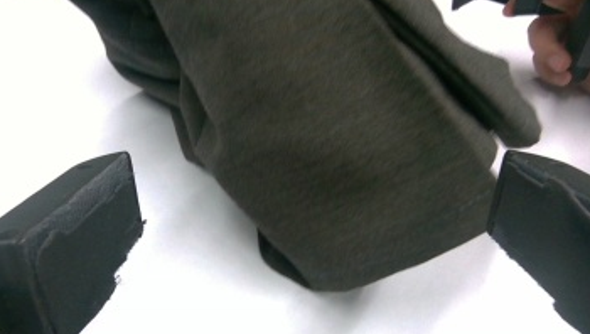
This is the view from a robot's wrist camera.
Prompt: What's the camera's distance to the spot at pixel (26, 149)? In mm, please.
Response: roughly 200 mm

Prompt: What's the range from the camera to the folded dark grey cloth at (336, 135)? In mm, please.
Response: roughly 125 mm

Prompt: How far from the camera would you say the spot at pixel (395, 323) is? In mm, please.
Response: roughly 158 mm

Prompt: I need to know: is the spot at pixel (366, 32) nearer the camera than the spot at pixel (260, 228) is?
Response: yes

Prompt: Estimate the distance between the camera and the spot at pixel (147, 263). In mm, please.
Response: roughly 161 mm

